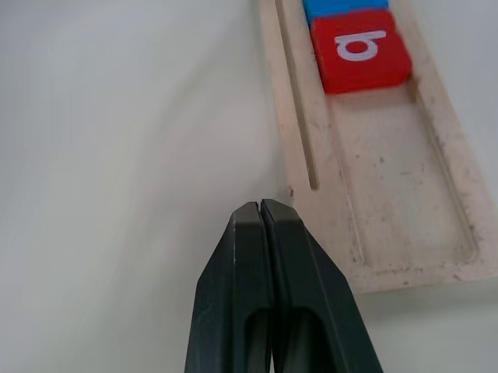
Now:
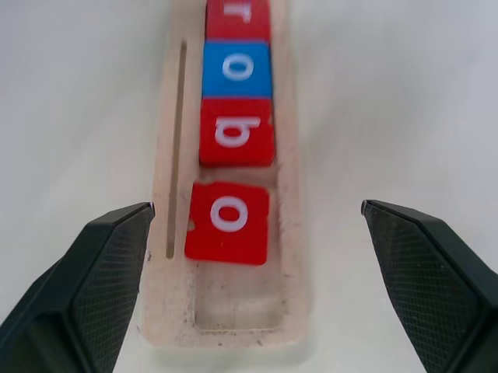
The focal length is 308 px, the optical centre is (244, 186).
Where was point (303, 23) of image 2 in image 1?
out of view
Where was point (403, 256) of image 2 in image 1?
on the gripper
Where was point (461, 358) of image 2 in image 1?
on the gripper
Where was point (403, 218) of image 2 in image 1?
on the gripper
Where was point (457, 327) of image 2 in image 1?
on the gripper
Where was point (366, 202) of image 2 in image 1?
on the gripper
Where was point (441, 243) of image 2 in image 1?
on the gripper
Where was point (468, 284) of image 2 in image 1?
on the gripper
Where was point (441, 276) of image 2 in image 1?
on the gripper
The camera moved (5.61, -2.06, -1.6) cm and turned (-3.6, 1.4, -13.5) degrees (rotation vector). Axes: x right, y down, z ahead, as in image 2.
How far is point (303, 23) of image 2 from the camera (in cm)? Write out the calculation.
Match in image 1: out of view, so can't triangulate
Depth ≈ 17.8 cm
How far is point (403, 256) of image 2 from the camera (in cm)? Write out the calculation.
Match in image 1: it moves with the camera, so can't triangulate
Depth ≈ 7.8 cm
